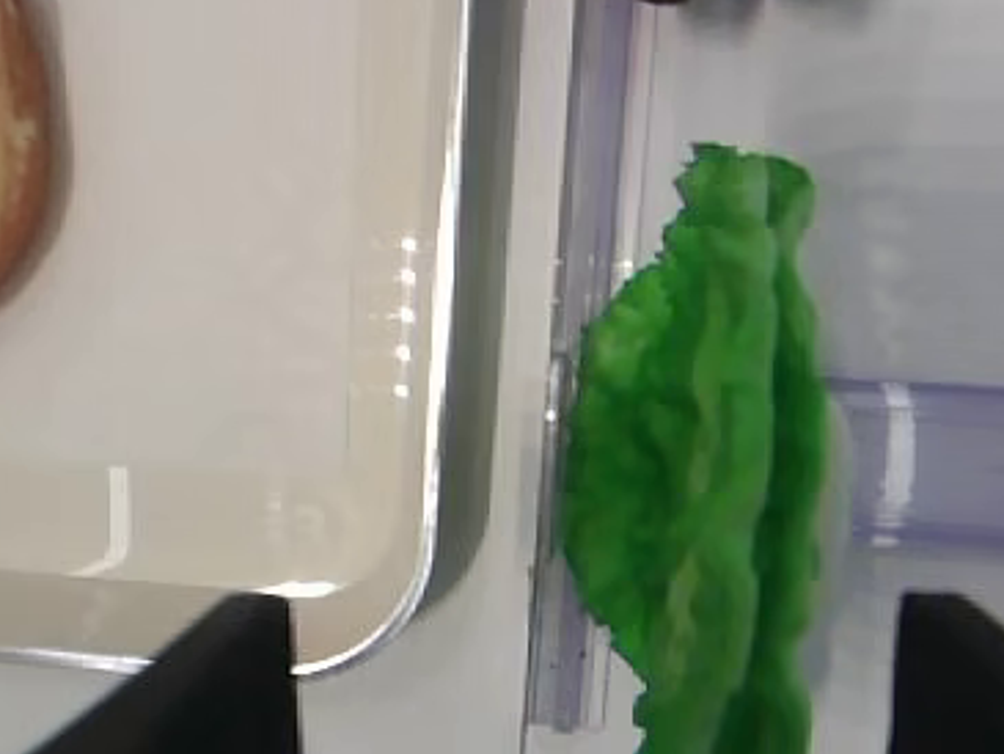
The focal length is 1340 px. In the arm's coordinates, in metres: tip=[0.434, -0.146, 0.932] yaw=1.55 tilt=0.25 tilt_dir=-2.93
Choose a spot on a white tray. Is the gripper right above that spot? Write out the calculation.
White tray: pixel (193, 414)
Going straight down, the gripper lands at: (628, 440)
Offset right in the image ≈ -0.090 m
Offset up in the image ≈ 0.002 m
Image right, in the arm's axes = (cos(yaw), sin(yaw)) = (cos(1.55), sin(1.55)) = (0.021, 1.000)
Image up, in the arm's axes = (-sin(yaw), cos(yaw)) = (-1.000, 0.021)
Move = offset right * image right + offset up * image up = -0.090 * (0.021, 1.000) + 0.002 * (-1.000, 0.021) = (-0.004, -0.090) m
Goal = tip + move = (0.434, -0.146) + (-0.004, -0.090) = (0.430, -0.236) m
Length of the move = sqrt((-0.004)^2 + (-0.090)^2) = 0.090 m
Lined up (within 0.02 m)? 0.090 >= 0.02, so no
